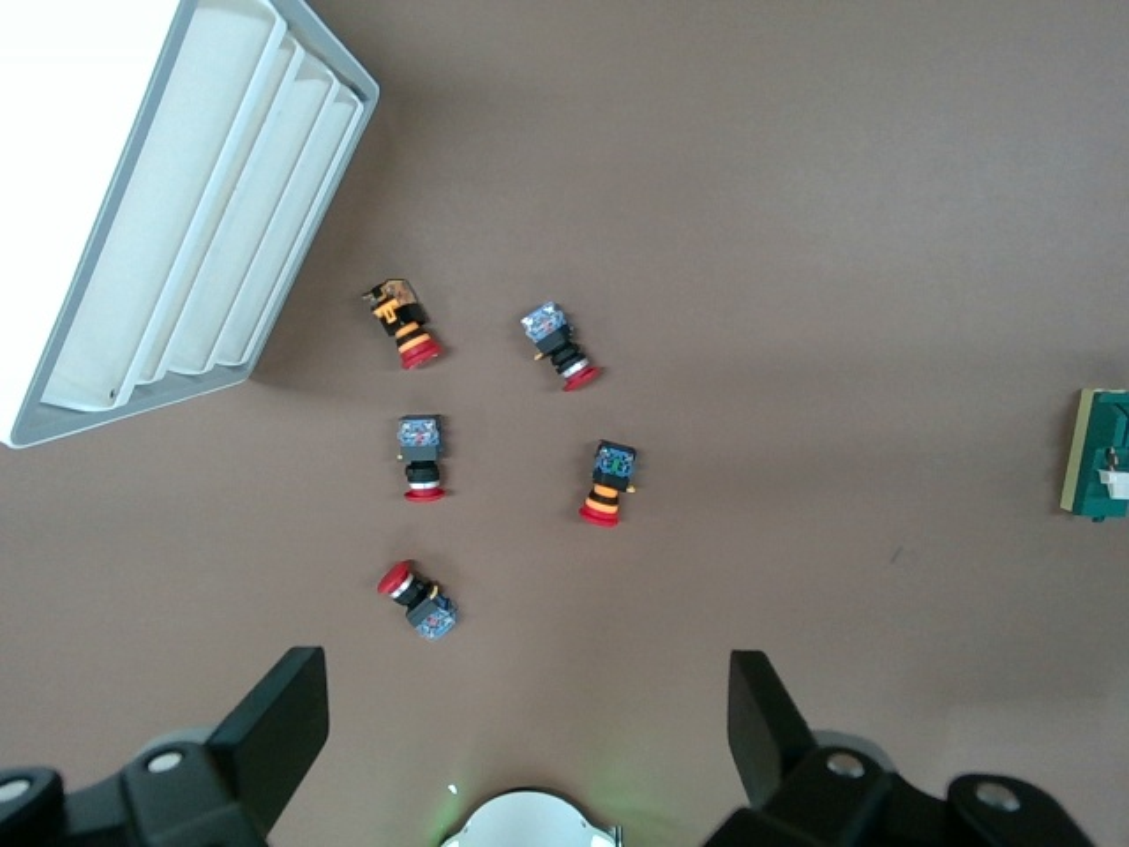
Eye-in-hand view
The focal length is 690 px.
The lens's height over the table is 63.0 cm.
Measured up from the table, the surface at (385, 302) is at 3.3 cm.
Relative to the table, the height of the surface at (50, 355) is 27.7 cm.
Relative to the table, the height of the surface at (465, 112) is 0.0 cm.
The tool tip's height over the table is 48.2 cm.
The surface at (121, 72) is 28.4 cm above the table.
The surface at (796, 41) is 0.0 cm above the table.
